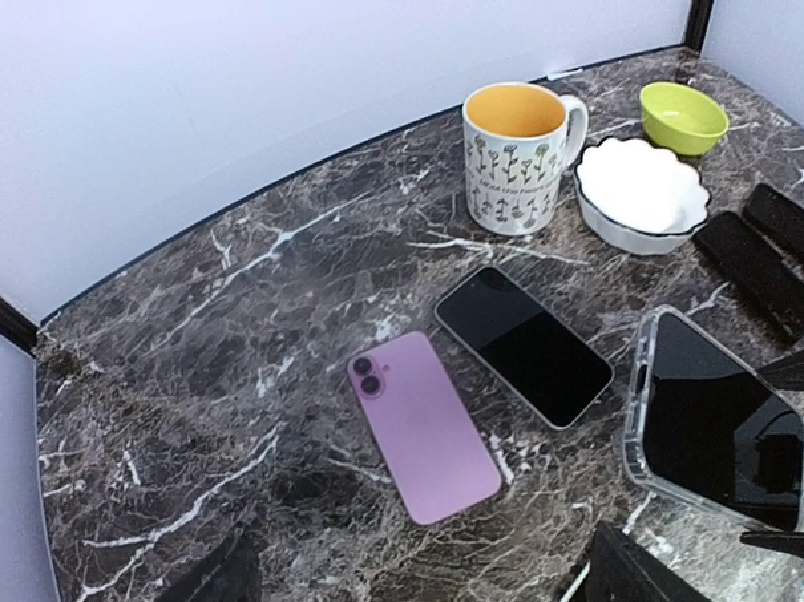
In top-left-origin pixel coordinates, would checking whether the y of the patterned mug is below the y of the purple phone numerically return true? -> Yes.
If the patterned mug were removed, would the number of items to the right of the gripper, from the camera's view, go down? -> Yes.
